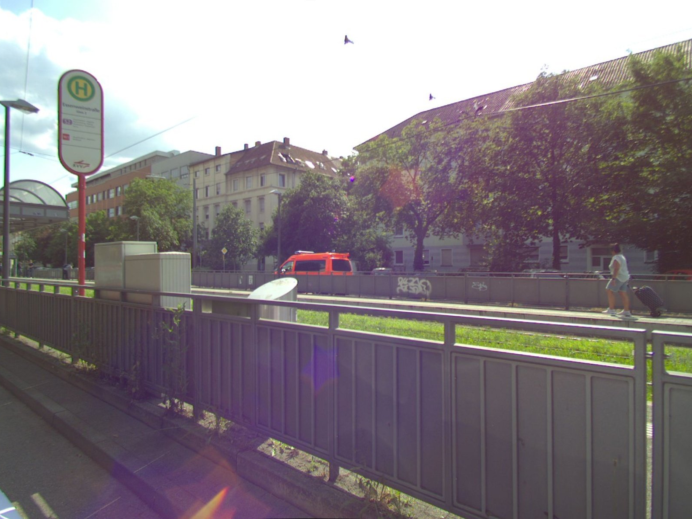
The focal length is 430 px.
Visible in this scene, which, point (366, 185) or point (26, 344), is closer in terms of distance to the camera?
point (26, 344)

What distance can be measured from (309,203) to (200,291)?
29788mm

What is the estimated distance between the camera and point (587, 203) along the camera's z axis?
21.9 meters

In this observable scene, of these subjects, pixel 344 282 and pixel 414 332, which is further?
pixel 344 282

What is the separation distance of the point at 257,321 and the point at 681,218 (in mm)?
18152

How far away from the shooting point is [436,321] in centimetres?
1178

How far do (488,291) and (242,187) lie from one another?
54.1m

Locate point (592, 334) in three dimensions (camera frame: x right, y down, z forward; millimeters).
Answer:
(5234, 1548, 9660)

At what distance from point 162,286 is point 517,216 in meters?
21.6

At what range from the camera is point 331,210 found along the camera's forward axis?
3323 cm

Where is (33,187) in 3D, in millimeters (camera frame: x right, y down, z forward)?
(-7098, -1602, 9296)

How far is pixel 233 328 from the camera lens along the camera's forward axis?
989 centimetres

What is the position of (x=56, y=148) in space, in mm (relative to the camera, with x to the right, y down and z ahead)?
(-3755, -1407, 5326)

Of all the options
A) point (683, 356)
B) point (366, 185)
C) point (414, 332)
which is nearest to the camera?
point (683, 356)

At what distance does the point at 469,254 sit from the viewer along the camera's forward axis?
4090 cm

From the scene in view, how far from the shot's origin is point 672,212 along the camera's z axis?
62.9 feet

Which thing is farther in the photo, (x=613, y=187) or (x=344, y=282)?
(x=613, y=187)

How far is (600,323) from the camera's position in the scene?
9568 millimetres

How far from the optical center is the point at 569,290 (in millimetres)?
12187

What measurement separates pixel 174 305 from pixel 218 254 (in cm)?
3287

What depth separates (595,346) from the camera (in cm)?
800

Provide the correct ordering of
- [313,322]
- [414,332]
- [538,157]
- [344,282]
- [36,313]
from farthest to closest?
1. [538,157]
2. [344,282]
3. [313,322]
4. [414,332]
5. [36,313]

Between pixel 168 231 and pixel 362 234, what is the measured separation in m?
25.3
